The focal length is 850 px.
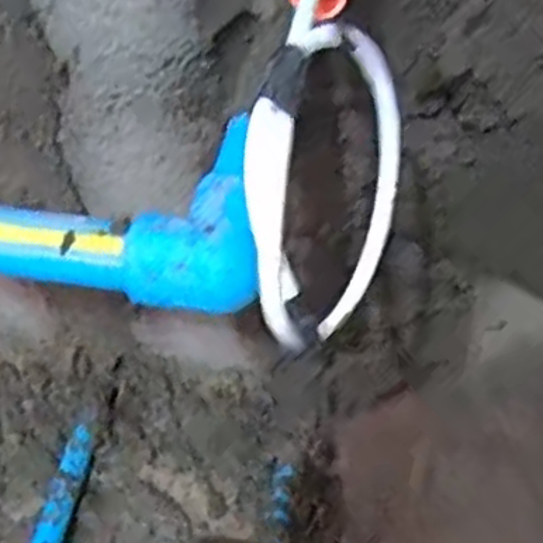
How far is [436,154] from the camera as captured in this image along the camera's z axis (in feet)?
1.470

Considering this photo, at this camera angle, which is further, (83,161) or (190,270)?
(83,161)

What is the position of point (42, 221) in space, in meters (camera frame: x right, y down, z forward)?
(-0.086, -0.018, 0.326)

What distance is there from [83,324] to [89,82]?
0.870 feet

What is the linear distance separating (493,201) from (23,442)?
444mm

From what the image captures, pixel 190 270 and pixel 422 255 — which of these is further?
pixel 422 255

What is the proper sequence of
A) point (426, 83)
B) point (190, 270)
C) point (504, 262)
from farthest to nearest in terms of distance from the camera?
point (504, 262), point (426, 83), point (190, 270)

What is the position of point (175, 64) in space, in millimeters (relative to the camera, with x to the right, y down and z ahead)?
(-48, -104, 439)

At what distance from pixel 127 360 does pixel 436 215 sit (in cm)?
32.6

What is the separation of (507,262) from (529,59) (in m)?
0.140

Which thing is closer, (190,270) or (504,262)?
(190,270)

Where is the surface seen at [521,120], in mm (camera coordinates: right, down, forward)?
(119, -72, 406)

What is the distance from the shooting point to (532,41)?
373mm

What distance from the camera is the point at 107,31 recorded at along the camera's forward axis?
430 millimetres

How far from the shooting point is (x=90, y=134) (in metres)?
0.492

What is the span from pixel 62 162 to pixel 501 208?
0.255 meters

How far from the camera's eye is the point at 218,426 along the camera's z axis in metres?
0.685

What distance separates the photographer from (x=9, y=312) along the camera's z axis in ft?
2.190

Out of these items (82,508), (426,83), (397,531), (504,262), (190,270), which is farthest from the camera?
(82,508)

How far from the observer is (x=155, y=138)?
48.0 centimetres

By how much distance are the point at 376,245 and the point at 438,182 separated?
0.450 feet

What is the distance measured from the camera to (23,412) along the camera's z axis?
0.711 metres

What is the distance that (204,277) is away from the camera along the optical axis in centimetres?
30.8
